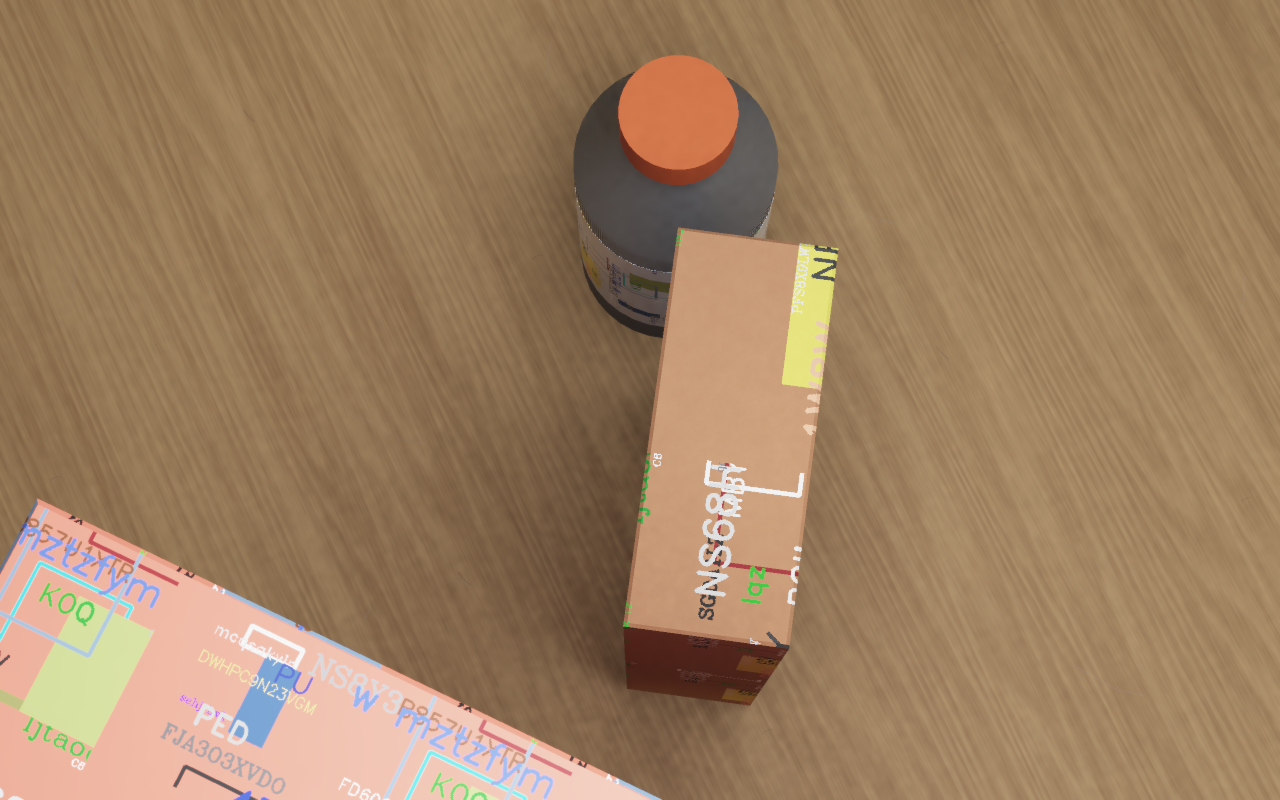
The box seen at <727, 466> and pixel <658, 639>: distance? 4.4cm
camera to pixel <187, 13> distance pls 70.7cm
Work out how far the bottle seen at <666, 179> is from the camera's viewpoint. 57.0cm
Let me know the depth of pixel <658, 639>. 50.9cm
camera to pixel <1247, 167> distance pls 69.7cm
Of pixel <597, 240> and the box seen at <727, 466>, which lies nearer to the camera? The box seen at <727, 466>
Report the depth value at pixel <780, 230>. 69.3cm
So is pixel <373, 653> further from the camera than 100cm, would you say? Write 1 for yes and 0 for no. 0
